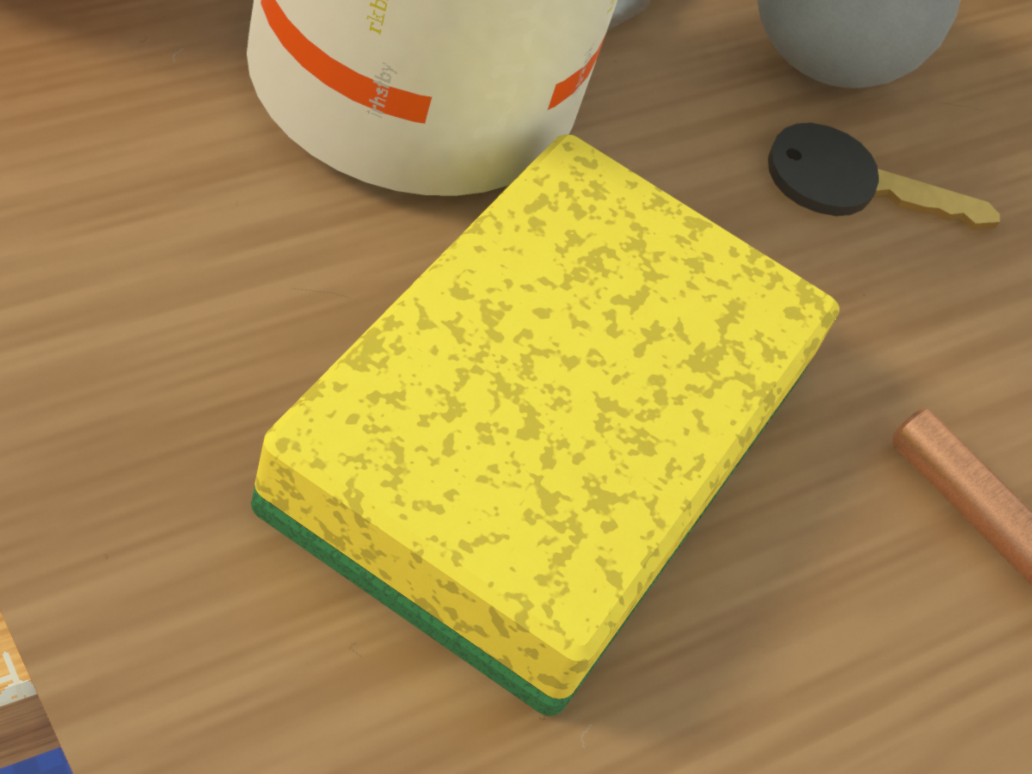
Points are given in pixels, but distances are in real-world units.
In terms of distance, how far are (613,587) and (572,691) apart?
0.067 feet

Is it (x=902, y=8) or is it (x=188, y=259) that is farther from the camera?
(x=902, y=8)

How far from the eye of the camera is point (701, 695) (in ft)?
1.112

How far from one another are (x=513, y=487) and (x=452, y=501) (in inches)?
0.48

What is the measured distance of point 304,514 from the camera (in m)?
0.329

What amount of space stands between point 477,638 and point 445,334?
6.0 cm

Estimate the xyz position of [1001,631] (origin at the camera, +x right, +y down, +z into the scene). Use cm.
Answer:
(9.9, 5.0, 36.4)

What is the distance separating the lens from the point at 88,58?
40.0 centimetres

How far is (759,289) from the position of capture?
1.217 feet

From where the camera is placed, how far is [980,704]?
1.155 feet

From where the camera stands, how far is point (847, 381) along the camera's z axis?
0.395 m

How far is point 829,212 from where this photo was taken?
42.4cm

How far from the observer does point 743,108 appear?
0.440 m

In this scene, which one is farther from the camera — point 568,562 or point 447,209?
point 447,209

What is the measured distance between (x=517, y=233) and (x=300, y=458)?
7.3cm

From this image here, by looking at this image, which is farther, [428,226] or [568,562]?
[428,226]

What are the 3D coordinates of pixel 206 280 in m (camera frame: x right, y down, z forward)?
(-0.064, -0.022, 0.371)
